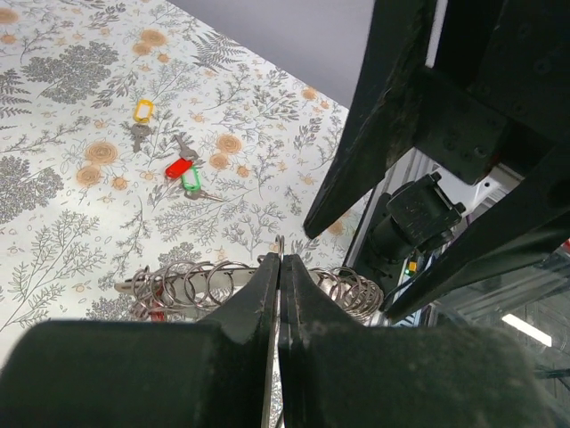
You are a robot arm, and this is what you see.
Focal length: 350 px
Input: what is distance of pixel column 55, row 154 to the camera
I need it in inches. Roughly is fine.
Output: 18 inches.
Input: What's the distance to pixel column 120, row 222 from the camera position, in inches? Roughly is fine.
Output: 17 inches.
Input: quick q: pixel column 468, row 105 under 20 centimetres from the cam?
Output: Yes.
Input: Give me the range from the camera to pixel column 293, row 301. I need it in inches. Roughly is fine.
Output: 4 inches.
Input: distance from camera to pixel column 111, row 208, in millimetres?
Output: 434 millimetres.
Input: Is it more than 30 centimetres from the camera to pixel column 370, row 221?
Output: Yes.
